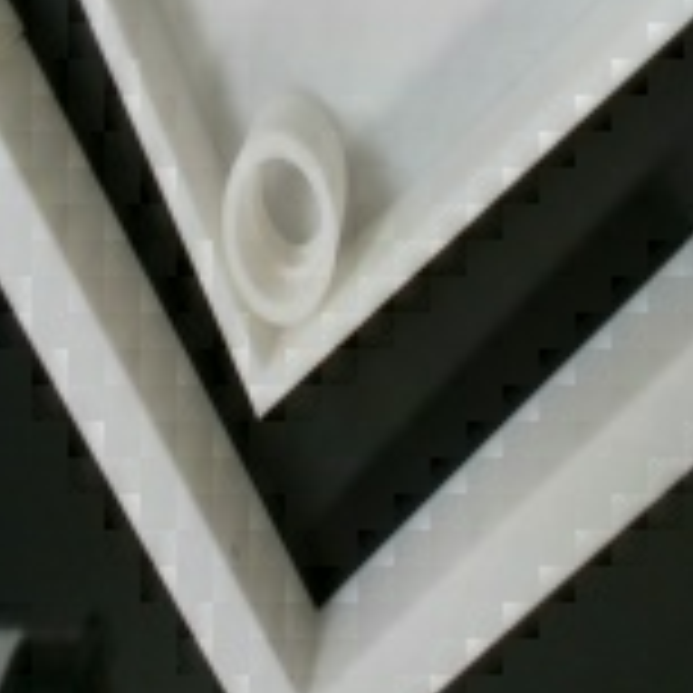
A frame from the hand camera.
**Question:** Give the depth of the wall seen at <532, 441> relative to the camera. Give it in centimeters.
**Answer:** About 22.1cm.

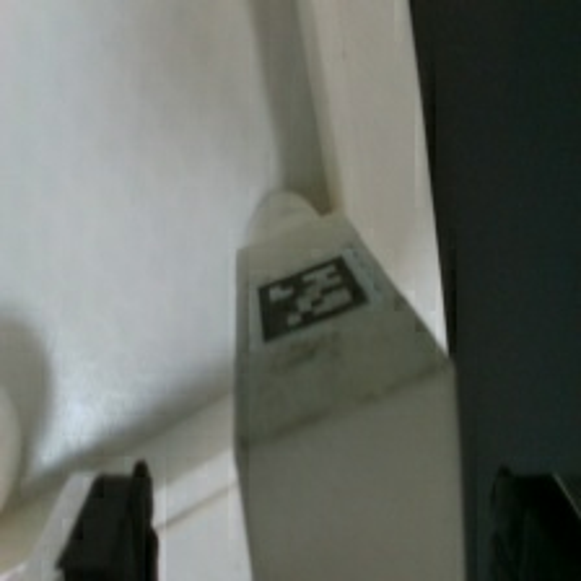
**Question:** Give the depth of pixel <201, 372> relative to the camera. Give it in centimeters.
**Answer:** About 15.0cm.

